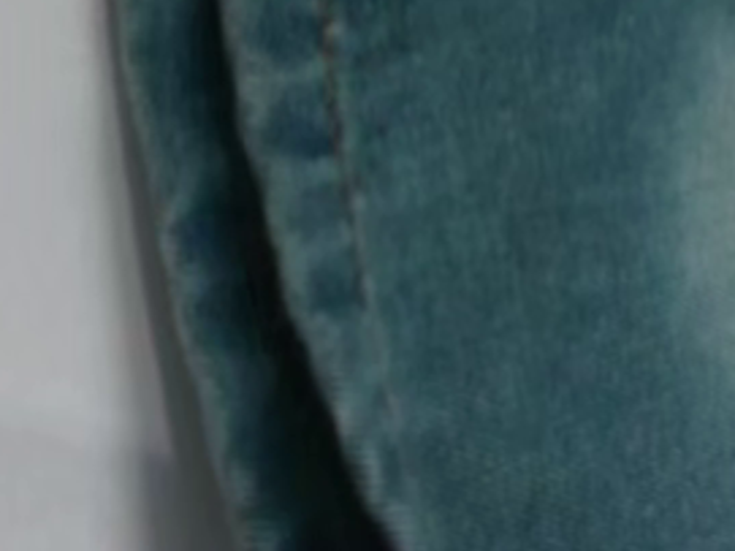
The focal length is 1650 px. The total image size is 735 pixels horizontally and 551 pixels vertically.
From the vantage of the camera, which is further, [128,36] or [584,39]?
[584,39]

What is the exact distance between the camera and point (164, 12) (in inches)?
6.71

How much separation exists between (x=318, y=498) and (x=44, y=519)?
34 mm

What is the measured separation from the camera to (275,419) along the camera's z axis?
18.3cm

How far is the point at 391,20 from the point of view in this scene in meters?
0.192

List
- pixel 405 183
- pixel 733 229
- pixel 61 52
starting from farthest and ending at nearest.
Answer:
pixel 733 229 → pixel 405 183 → pixel 61 52

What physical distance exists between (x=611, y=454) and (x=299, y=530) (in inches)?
2.23

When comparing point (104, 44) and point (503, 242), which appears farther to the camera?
point (503, 242)

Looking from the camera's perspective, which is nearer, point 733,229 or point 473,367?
point 473,367

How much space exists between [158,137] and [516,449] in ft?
0.220

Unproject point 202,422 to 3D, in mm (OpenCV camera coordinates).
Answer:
(-18, 16, 179)

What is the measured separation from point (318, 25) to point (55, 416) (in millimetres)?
52

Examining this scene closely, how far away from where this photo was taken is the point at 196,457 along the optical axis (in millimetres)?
178

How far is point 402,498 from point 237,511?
0.023 meters

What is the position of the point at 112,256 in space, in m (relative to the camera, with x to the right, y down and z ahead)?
(-0.026, -0.002, 0.170)

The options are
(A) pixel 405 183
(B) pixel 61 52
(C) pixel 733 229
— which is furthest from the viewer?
(C) pixel 733 229

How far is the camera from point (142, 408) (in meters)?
0.174

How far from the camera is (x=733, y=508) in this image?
247mm

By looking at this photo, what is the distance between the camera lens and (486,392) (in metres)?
0.206

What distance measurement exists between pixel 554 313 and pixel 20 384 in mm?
79

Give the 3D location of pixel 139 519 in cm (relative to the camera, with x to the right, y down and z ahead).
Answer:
(-2.3, 2.5, 17.4)

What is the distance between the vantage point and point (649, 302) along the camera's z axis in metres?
0.232

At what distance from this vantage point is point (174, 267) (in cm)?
17.4
